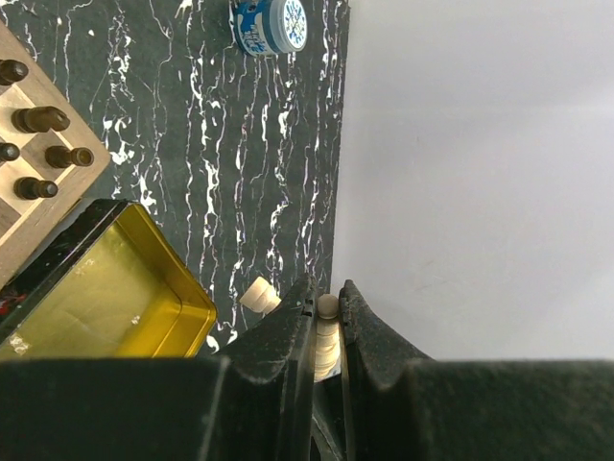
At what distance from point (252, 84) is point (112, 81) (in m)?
0.225

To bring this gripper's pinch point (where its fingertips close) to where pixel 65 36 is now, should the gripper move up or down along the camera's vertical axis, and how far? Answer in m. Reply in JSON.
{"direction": "up", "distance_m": 0.171}

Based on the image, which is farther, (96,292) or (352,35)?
(352,35)

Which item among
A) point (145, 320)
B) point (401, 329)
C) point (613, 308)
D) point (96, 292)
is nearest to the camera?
point (96, 292)

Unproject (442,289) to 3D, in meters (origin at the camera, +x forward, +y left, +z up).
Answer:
(0.797, -0.267, -0.116)

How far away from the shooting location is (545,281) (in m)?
0.719

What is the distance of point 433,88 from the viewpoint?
80.6cm

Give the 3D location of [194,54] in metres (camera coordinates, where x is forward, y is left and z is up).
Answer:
(0.464, 0.123, 0.193)

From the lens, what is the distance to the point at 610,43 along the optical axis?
67.5 centimetres

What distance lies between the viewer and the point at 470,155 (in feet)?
2.546

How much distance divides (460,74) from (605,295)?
47.9cm

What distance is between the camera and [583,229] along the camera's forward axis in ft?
2.274

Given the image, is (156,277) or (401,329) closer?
(156,277)

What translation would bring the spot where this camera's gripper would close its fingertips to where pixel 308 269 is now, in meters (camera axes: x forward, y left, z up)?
(0.622, 0.003, -0.053)

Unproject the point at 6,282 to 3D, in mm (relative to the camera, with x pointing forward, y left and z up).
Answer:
(287, 201, -35)

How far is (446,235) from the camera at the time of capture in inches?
31.27

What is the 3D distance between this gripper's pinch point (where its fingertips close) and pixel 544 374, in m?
0.118

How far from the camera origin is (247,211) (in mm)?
582

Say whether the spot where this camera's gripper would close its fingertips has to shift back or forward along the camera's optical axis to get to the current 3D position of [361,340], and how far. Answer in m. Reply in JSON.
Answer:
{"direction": "back", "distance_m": 0.064}

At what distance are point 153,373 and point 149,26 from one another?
0.449 m

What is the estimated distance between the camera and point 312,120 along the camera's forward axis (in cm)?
73.8

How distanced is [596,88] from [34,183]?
82.1 cm

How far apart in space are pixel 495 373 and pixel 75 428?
3.2cm

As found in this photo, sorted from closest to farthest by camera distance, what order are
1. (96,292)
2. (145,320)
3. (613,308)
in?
(96,292) → (145,320) → (613,308)

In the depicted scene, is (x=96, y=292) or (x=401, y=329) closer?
(x=96, y=292)

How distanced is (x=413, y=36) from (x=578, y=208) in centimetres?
45.8

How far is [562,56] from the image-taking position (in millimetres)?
709
